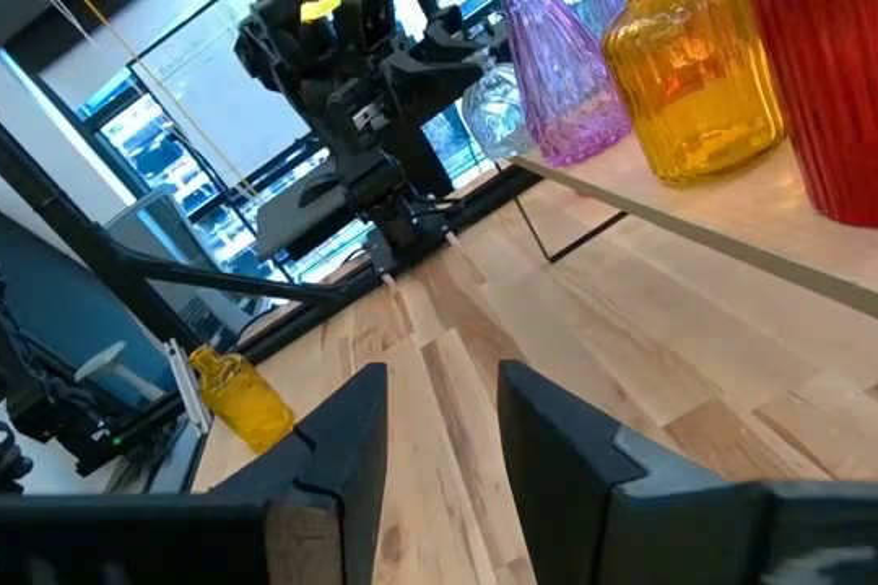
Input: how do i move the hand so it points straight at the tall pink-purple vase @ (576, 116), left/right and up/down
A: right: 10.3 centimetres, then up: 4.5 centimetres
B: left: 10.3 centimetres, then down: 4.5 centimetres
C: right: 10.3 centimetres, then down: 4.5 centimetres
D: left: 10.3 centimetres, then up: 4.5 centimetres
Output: A
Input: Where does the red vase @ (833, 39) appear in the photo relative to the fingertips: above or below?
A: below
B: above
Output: B
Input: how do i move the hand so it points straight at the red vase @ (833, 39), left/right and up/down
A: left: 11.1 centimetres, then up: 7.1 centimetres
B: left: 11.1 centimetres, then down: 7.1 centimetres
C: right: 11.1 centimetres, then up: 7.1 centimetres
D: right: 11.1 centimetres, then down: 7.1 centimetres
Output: C
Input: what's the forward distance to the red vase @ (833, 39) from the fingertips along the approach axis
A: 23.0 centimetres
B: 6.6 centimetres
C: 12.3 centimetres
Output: B
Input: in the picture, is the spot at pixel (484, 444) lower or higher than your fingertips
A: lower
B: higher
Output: A
